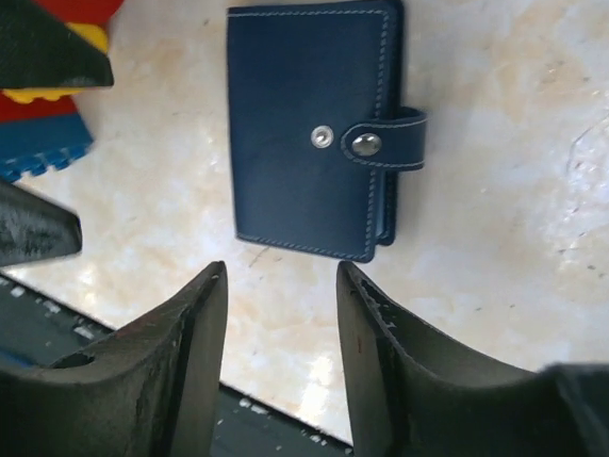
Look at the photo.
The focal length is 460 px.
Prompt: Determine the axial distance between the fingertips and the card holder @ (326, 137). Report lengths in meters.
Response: 0.064 m

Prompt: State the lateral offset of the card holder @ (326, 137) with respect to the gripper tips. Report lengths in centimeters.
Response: right: 1.7 cm

